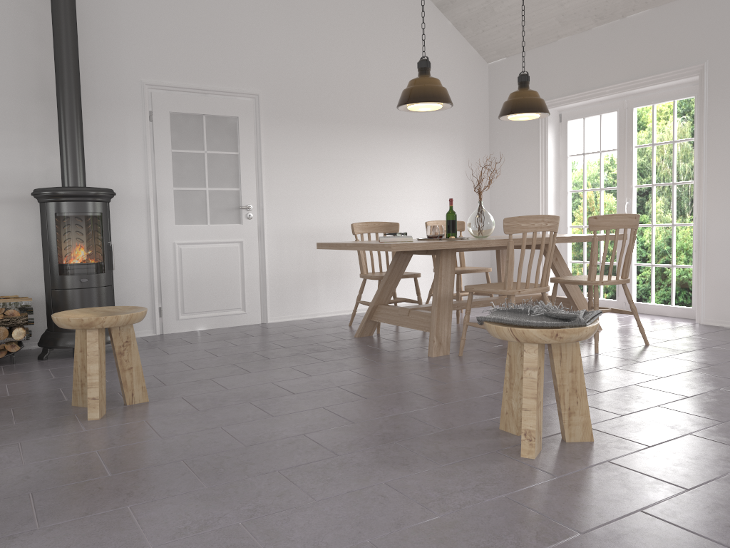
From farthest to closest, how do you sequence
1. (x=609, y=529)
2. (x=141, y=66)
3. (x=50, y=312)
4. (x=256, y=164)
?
(x=256, y=164) > (x=141, y=66) > (x=50, y=312) > (x=609, y=529)

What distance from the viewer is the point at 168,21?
5216mm

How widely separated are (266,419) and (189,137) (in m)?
3.29

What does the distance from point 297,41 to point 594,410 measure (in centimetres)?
438

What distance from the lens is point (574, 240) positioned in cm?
478

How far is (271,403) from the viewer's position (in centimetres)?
311

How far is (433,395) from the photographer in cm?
318

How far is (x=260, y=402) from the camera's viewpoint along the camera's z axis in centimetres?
313

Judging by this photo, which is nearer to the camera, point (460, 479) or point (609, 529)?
point (609, 529)

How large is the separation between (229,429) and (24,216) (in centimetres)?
303

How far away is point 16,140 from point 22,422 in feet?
8.64

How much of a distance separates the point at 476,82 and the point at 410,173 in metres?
1.37

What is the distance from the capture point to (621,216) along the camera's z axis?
13.6 feet

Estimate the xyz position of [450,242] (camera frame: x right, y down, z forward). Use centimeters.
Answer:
(56, -20, 414)

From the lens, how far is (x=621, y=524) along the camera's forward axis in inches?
70.1

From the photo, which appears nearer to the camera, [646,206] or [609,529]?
[609,529]

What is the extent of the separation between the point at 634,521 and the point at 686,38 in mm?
4607

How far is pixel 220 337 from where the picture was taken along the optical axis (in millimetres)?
5067

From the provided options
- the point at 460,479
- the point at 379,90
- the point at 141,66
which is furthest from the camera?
the point at 379,90

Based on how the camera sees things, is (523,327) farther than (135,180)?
No

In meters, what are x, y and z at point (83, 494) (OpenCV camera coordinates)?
(-0.93, 0.73, 2.08)

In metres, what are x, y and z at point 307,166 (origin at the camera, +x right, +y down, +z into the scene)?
(-0.54, -1.01, 5.95)

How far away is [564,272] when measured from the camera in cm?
496
